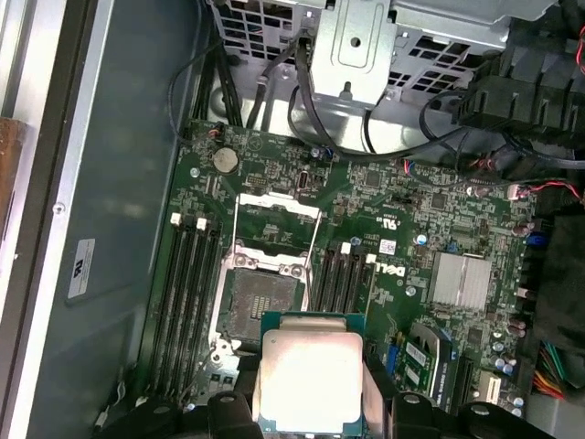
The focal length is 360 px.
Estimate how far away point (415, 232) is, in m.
0.304
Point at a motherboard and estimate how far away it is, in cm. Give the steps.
Position in the image: (279, 226)
Endpoints: (158, 255), (514, 320)
Span in the image = √((514 − 158)² + (320 − 255)²) = 362 px
Real span ≈ 30.2 cm
Depth = focal length × real span ÷ span in the image = 360 × 30.2 ÷ 362 = 30.0 cm
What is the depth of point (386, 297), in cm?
30.3
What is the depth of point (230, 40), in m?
0.288
